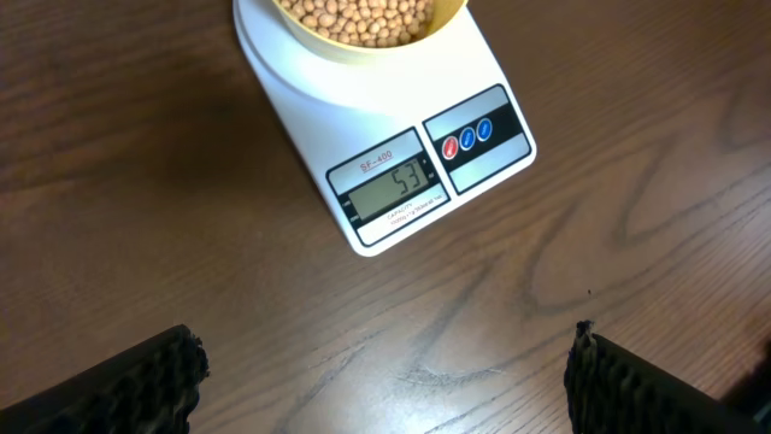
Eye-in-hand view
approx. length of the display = 0.050 meters
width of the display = 0.019 meters
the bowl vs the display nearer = The bowl
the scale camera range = 0.255 meters
